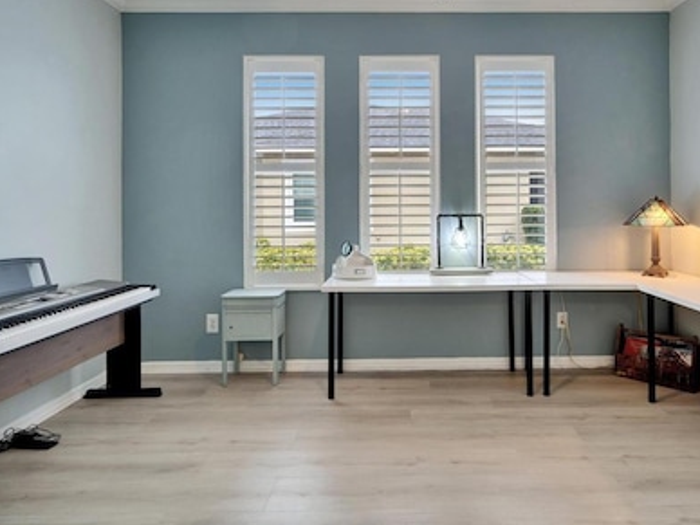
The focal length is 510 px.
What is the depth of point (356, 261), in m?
3.346
